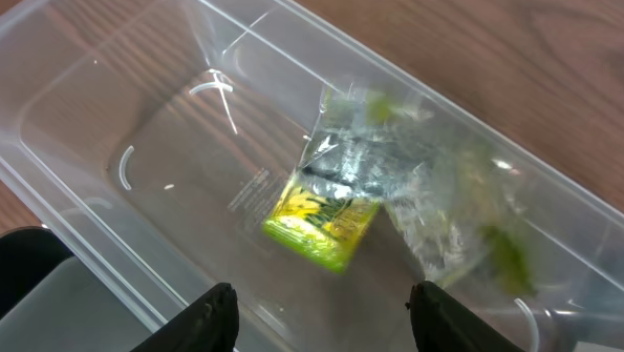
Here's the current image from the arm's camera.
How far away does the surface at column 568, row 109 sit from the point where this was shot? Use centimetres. 25.0 cm
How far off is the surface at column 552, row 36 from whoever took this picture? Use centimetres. 27.4 cm
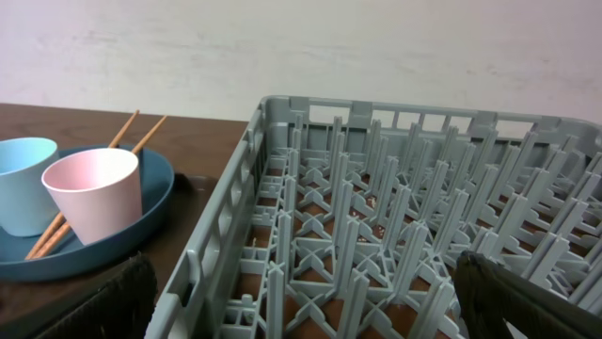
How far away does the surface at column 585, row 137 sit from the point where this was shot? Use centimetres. 44.4 cm
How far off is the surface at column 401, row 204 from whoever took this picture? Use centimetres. 29.7 cm
